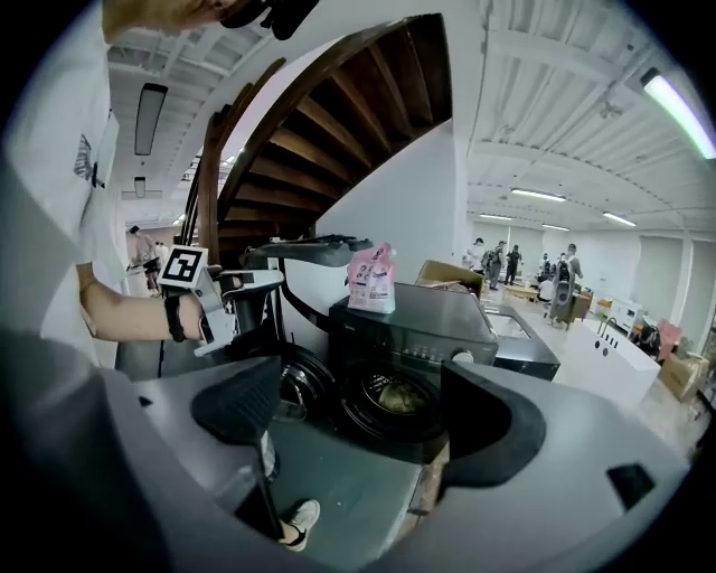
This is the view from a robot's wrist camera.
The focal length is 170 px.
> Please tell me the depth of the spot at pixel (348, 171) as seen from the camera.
Seen from the camera, the spot at pixel (348, 171) lies at a depth of 65.4 inches.
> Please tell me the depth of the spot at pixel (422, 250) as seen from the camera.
Seen from the camera, the spot at pixel (422, 250) lies at a depth of 70.3 inches.
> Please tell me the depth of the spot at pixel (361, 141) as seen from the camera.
Seen from the camera, the spot at pixel (361, 141) lies at a depth of 52.5 inches.
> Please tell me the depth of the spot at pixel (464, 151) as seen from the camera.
Seen from the camera, the spot at pixel (464, 151) lies at a depth of 63.5 inches.
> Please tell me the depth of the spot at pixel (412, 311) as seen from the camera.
Seen from the camera, the spot at pixel (412, 311) lies at a depth of 24.1 inches.
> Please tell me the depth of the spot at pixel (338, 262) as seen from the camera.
Seen from the camera, the spot at pixel (338, 262) lies at a depth of 35.3 inches.
